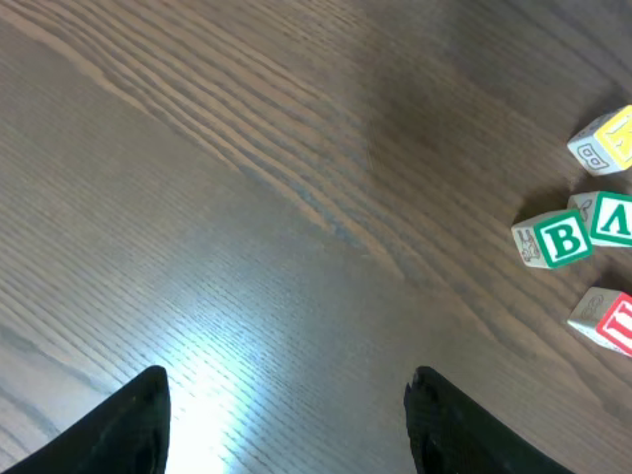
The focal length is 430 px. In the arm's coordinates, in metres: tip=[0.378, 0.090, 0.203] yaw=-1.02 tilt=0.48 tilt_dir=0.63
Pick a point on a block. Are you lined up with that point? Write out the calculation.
Block: pixel (614, 319)
Going straight down, the gripper lands at: (294, 294)
Offset right in the picture ≈ 0.199 m
Offset up in the picture ≈ -0.008 m
Picture right, in the arm's axes = (cos(yaw), sin(yaw)) = (cos(-1.02), sin(-1.02)) = (0.523, -0.852)
Picture up, in the arm's axes = (-sin(yaw), cos(yaw)) = (0.852, 0.523)
Move = offset right × picture right + offset up × picture up = 0.199 × (0.523, -0.852) + (-0.008) × (0.852, 0.523) = (0.097, -0.174) m
Target = tip + move = (0.378, 0.090) + (0.097, -0.174) = (0.475, -0.084) m
Length of the move = √(0.097² + (-0.174)²) = 0.199 m
Lined up (within 0.02 m)? 0.199 ≥ 0.02, so no
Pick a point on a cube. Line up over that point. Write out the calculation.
Cube: pixel (619, 138)
Going straight down, the gripper lands at: (294, 294)
Offset right in the picture ≈ 0.201 m
Offset up in the picture ≈ 0.103 m
Picture right, in the arm's axes = (cos(yaw), sin(yaw)) = (cos(-1.02), sin(-1.02)) = (0.523, -0.852)
Picture up, in the arm's axes = (-sin(yaw), cos(yaw)) = (0.852, 0.523)
Move = offset right × picture right + offset up × picture up = 0.201 × (0.523, -0.852) + 0.103 × (0.852, 0.523) = (0.193, -0.117) m
Target = tip + move = (0.378, 0.090) + (0.193, -0.117) = (0.571, -0.027) m
Length of the move = √(0.193² + (-0.117)²) = 0.226 m
Lined up to begin with (within 0.02 m)? 0.226 ≥ 0.02, so no
